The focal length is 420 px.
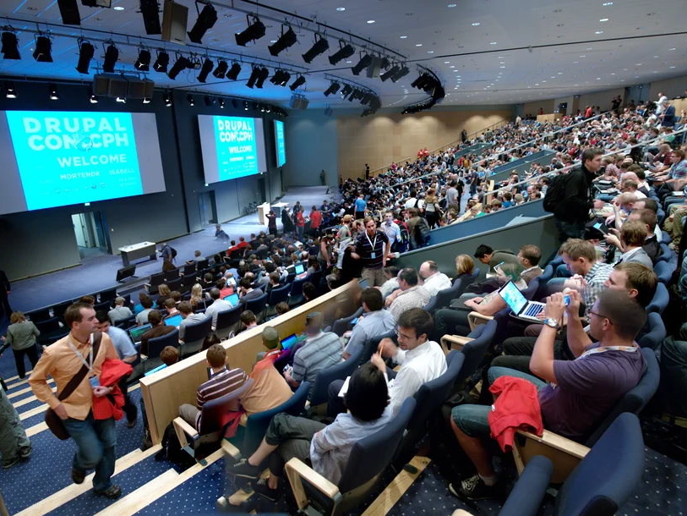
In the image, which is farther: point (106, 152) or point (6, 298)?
point (106, 152)

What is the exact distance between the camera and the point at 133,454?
11.0 feet

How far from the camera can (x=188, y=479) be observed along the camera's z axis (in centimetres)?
274

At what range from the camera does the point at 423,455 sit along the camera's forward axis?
8.69 ft

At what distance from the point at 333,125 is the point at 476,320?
2630 centimetres

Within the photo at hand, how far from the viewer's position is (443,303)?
4.19 meters

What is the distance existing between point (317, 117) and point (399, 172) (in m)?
7.59

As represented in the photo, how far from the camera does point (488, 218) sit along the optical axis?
6909 mm

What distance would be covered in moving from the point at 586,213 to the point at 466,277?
5.63 ft

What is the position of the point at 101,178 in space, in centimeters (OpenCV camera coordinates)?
(-726, -240, 1234)

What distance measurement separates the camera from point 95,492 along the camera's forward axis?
2.87 meters

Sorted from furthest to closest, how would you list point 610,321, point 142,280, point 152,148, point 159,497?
point 152,148 > point 142,280 > point 159,497 > point 610,321

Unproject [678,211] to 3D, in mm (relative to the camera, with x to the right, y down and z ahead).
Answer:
(3688, -517, 4659)

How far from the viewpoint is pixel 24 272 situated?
11.3m

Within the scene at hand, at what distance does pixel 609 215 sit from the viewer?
475cm

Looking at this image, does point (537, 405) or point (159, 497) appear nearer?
point (537, 405)

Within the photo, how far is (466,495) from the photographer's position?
2277 mm

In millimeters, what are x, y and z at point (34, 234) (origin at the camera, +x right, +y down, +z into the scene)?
(-8625, -651, 11417)

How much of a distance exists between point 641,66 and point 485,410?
1917cm

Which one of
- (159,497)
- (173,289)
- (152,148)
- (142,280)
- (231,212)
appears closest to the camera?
(159,497)

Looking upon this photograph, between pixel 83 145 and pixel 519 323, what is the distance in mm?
12812

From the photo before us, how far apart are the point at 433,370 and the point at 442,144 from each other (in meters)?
30.0
